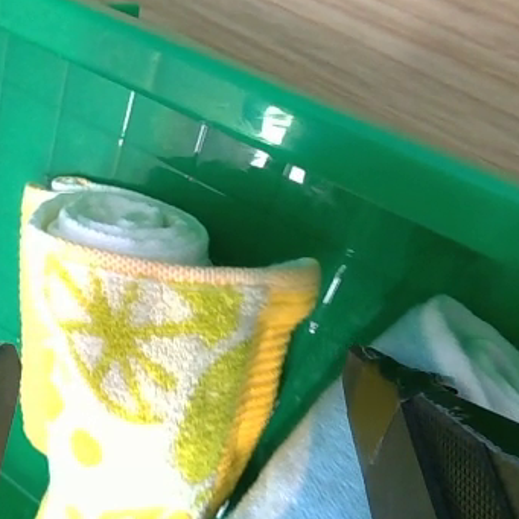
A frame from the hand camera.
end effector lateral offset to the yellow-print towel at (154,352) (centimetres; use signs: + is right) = -0.6
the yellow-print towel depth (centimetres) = 14.5
